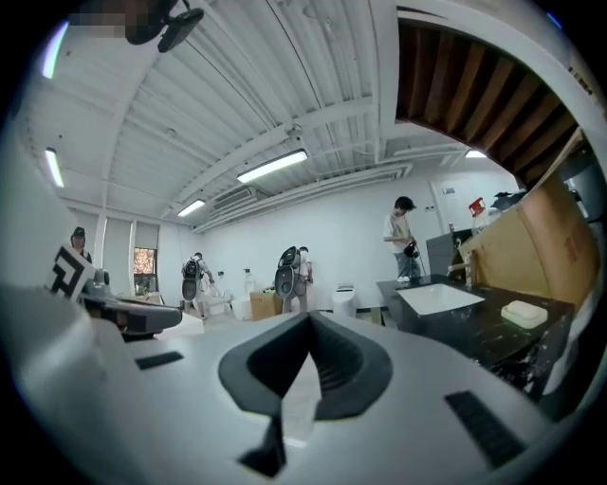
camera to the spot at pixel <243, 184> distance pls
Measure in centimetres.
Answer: 249.4 cm
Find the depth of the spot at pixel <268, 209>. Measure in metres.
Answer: 3.421 m
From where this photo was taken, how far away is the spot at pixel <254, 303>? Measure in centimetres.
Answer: 236.0 cm
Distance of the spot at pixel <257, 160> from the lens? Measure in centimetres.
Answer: 218.1 cm
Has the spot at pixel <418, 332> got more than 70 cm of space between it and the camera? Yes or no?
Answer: no
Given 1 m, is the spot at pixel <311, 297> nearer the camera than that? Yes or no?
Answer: no
